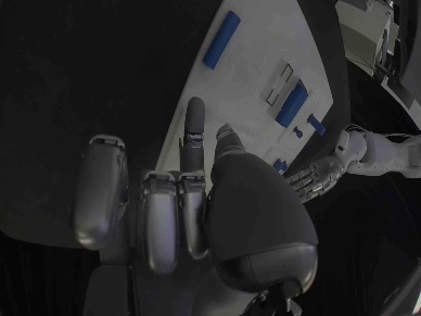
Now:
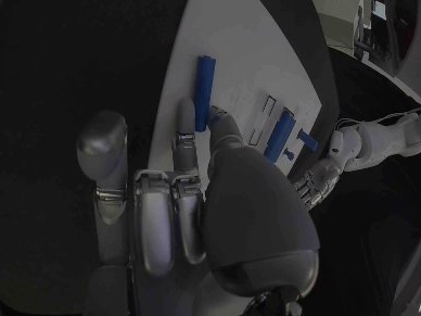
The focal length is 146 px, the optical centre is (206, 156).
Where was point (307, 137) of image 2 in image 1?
[317, 123]
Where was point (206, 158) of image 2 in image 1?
[231, 99]
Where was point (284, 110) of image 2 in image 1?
[299, 82]
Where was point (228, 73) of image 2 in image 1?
[258, 34]
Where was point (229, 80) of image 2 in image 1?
[258, 40]
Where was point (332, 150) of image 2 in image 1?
[338, 147]
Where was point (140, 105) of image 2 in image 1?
[190, 33]
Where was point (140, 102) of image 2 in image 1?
[191, 31]
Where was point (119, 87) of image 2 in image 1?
[179, 13]
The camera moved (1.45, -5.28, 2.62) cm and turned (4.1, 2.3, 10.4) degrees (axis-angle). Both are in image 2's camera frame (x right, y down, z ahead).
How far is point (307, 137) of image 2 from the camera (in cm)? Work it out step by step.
In image 1: (317, 123)
Lens distortion: too large to triangulate
Depth ≈ 25.6 cm
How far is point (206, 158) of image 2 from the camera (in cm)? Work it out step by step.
In image 1: (231, 99)
Lens distortion: too large to triangulate
Depth ≈ 16.7 cm
